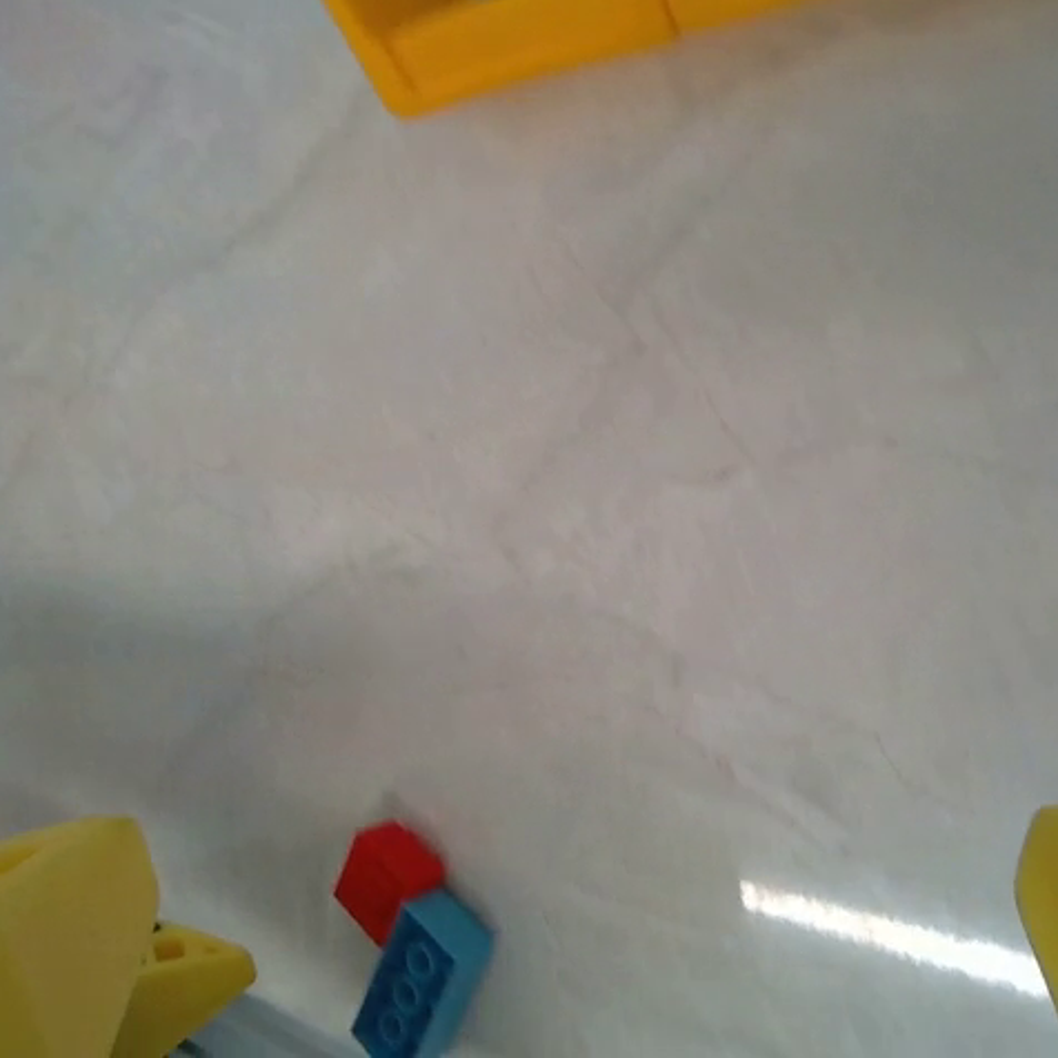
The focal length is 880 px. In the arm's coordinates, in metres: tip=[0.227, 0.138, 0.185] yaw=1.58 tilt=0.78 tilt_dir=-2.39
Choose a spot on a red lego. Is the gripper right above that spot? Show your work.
Red lego: pixel (392, 867)
Spot straight below the gripper: (935, 699)
Offset right in the picture ≈ -0.192 m
Offset up in the picture ≈ -0.071 m
Picture right, in the arm's axes = (cos(yaw), sin(yaw)) = (cos(1.58), sin(1.58)) = (-0.009, 1.000)
Picture up, in the arm's axes = (-sin(yaw), cos(yaw)) = (-1.000, -0.009)
Move = offset right · picture right + offset up · picture up = -0.192 · (-0.009, 1.000) + (-0.071) · (-1.000, -0.009) = (0.073, -0.191) m
Goal = tip + move = (0.227, 0.138) + (0.073, -0.191) = (0.300, -0.053) m
Length of the move = √(0.073² + (-0.191)²) = 0.204 m
Lined up (within 0.02 m)? 0.204 ≥ 0.02, so no
